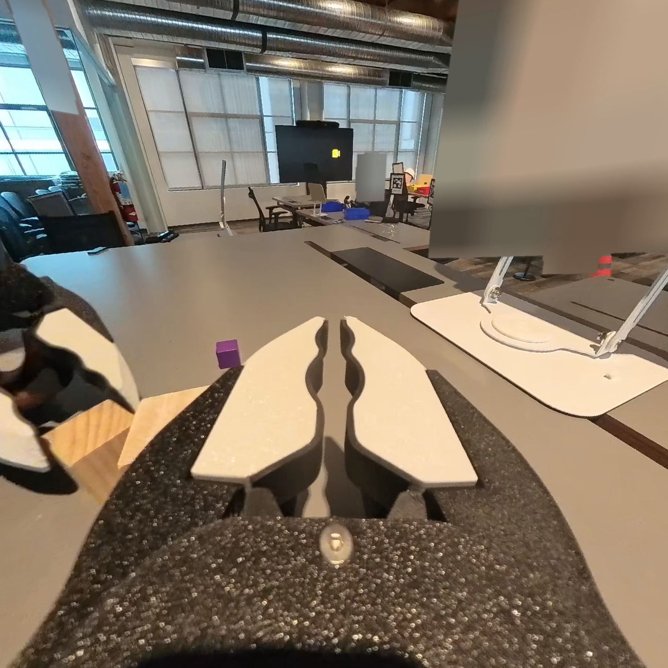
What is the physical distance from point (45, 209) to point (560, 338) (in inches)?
122.80

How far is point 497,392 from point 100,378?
31.0cm

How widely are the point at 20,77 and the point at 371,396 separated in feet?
23.07

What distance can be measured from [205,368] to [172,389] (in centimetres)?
3.6

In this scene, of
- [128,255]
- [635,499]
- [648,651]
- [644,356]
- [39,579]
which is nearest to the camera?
[648,651]

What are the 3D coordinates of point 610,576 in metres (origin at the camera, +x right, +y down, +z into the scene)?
(0.137, 0.120, 0.143)

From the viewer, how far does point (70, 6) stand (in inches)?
112.26

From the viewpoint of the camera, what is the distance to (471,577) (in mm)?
44

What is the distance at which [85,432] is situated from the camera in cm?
17.6

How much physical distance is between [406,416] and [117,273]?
645mm

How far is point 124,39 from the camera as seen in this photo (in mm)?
4473

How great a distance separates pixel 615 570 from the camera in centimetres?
14.5

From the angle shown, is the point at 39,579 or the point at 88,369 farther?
the point at 88,369

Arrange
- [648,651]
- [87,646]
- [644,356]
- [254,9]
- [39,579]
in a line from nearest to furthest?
[87,646]
[648,651]
[39,579]
[644,356]
[254,9]

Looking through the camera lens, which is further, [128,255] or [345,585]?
[128,255]

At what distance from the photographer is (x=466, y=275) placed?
1.700 feet

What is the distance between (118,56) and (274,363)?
7270 mm

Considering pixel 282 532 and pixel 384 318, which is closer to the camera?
pixel 282 532

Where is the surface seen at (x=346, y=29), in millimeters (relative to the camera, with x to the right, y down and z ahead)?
(168, -4059, 3980)

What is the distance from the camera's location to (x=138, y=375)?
283 mm

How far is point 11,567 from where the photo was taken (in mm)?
149

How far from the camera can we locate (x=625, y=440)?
0.713ft

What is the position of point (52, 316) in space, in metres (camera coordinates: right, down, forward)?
(-0.194, -0.011, 0.203)
